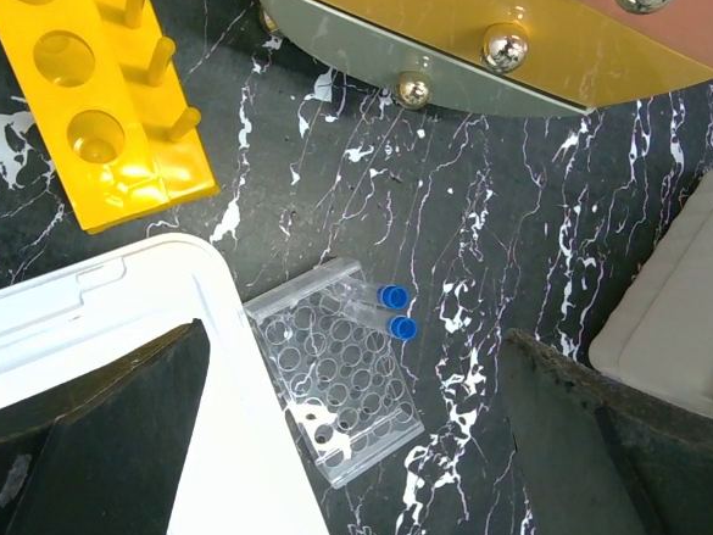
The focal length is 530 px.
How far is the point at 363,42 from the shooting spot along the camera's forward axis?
0.28 m

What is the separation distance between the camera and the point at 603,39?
0.24m

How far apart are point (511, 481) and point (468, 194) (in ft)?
0.83

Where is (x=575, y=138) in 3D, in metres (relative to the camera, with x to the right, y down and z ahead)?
(0.188, -0.111, 0.450)

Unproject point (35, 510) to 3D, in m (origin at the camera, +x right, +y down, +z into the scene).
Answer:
(-0.044, 0.033, 0.071)

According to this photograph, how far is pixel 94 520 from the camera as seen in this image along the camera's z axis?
8.7 cm

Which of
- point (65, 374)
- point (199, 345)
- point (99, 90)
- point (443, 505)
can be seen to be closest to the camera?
point (199, 345)

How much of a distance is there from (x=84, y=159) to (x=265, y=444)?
21.2 centimetres

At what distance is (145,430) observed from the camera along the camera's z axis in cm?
10.7

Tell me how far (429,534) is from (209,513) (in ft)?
0.62

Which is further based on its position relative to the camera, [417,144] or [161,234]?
[417,144]

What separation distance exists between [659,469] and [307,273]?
0.968ft

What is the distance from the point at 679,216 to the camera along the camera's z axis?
1.643 feet

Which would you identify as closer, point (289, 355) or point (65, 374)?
point (65, 374)

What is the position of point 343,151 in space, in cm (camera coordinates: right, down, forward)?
(-0.9, -7.9, 36.2)

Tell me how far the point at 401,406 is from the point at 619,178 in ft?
0.96

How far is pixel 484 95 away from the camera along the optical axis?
0.32 metres

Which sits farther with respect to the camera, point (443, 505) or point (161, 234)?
point (443, 505)

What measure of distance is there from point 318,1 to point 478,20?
7.4 centimetres

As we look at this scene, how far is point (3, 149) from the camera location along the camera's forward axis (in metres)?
0.28

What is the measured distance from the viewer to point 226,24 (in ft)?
1.06

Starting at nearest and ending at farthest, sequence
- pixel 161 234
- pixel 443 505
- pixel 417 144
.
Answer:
pixel 161 234
pixel 417 144
pixel 443 505

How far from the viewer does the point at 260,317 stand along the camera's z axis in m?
0.32
